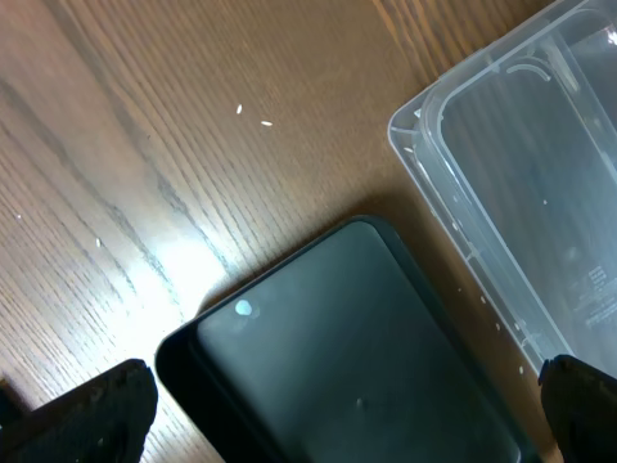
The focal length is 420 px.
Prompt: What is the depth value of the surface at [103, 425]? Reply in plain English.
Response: The surface at [103, 425] is at a depth of 0.080 meters.

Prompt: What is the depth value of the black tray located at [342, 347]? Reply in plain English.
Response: The black tray located at [342, 347] is at a depth of 0.325 meters.

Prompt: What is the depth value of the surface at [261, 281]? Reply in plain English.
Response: The surface at [261, 281] is at a depth of 0.319 meters.

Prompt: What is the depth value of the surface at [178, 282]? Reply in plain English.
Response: The surface at [178, 282] is at a depth of 0.324 meters.

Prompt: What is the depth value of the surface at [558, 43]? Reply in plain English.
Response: The surface at [558, 43] is at a depth of 0.284 meters.

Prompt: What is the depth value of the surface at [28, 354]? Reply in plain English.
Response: The surface at [28, 354] is at a depth of 0.338 meters.

